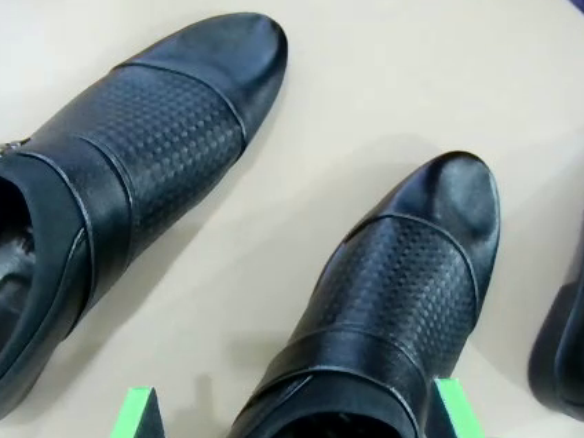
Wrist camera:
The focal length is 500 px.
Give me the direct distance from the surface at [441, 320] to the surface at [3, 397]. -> 19 cm or so.
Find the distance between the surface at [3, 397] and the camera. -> Close to 16 cm.
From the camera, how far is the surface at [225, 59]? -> Depth: 25 cm.
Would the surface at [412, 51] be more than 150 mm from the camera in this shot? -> yep
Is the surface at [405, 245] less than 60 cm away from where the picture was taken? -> yep
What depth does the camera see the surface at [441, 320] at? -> Looks like 22 cm.
